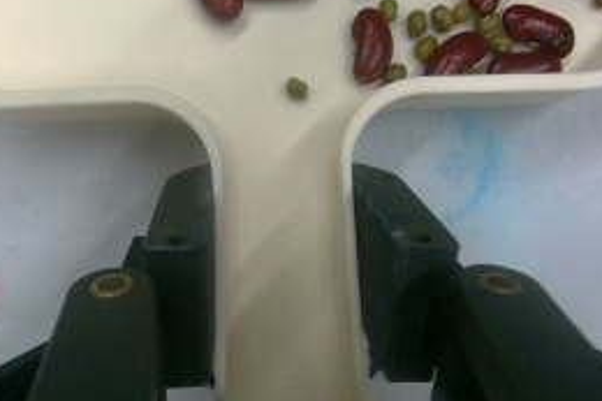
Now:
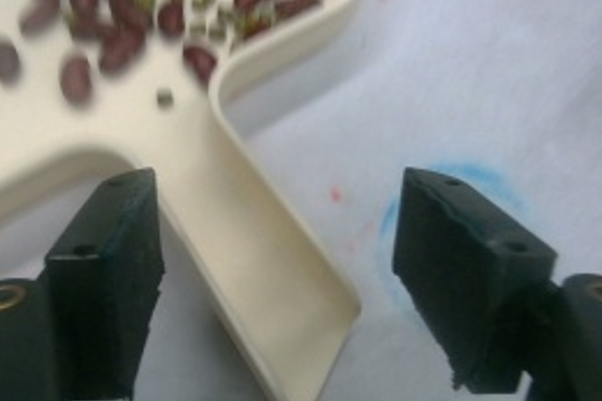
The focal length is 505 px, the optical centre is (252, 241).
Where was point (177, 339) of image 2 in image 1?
hidden
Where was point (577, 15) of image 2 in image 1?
out of view
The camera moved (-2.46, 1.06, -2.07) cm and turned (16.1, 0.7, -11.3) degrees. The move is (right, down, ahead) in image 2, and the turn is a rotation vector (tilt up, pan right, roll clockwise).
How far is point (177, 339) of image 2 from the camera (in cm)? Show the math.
In image 1: hidden, so can't triangulate
Depth by eye: about 12.4 cm
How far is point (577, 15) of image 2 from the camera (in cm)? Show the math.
In image 1: out of view, so can't triangulate
Depth by eye: about 15.8 cm
